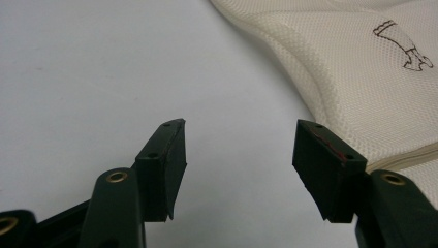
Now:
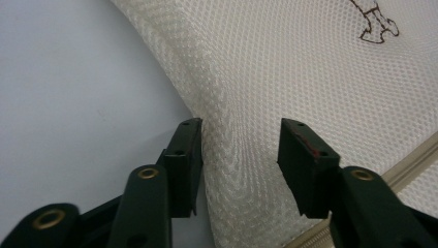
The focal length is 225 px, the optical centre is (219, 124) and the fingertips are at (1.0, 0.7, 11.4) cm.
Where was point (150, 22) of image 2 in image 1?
[276, 38]
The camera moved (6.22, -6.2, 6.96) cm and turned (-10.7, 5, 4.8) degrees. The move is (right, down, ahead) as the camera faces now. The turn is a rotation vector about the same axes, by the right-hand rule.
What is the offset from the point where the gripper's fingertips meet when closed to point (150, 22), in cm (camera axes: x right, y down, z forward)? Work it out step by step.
In image 1: (276, 38)
Lens distortion: small
Without the rotation = (276, 38) rotated by (10.7, -5, -4.8) degrees = (250, -17)
Parallax in x = 250 - 150 = 100 px
Pixels from centre = 250 - 219 = 31 px
Depth = (focal length * move right - pixels from centre * move ahead) / parallax = (225 * 6.22 - 31 * 6.96) / 100 = (1399.5 - 215.76) / 100 = 1183.74 / 100 = 11.8 cm
Right of the camera = (x - centre x) * depth / focal length = (150 - 219) * 11.8 / 225 = -3.6 cm
Down from the camera = (y - centre y) * depth / focal length = (22 - 124) * 11.8 / 225 = -5.3 cm
From the fingertips = (right, down, depth) - fingertips = (-3.6, -5.3, 11.8) - (1.0, 0.7, 11.4) = (-4.6, -6.0, 0.4) cm
Is that point where the fingertips would close? no
